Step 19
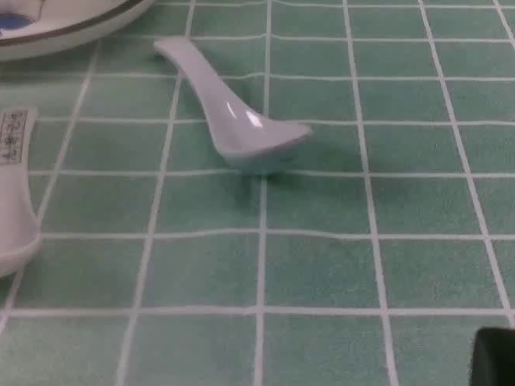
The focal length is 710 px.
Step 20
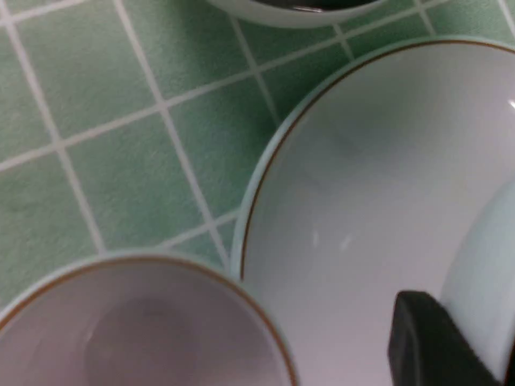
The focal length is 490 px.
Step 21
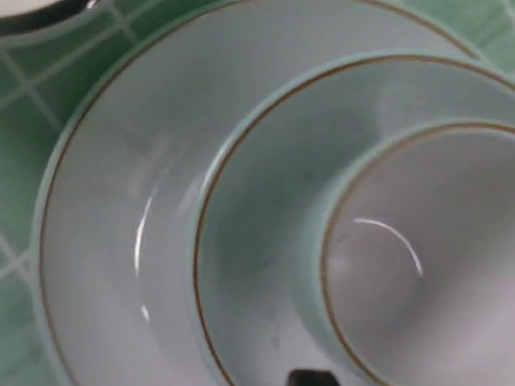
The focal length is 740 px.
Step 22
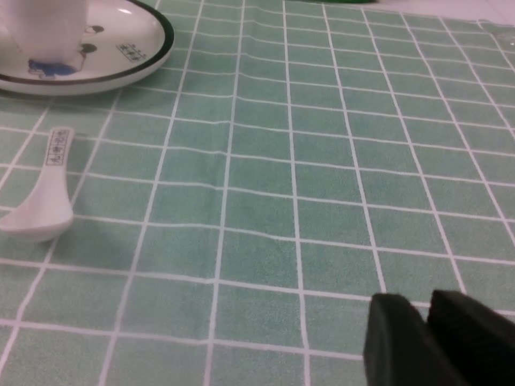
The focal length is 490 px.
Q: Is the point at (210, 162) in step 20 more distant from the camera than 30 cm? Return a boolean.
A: false
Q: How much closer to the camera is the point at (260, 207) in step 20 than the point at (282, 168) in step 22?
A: 18.2 cm
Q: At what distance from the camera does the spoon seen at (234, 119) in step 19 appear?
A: 34.8 cm
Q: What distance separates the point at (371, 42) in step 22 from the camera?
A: 53.5 cm
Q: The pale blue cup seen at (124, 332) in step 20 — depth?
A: 17.1 cm
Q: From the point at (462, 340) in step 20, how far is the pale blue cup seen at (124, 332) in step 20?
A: 11.9 cm
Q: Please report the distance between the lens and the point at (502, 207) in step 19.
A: 30.7 cm
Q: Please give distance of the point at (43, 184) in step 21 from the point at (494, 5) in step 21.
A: 17.2 cm
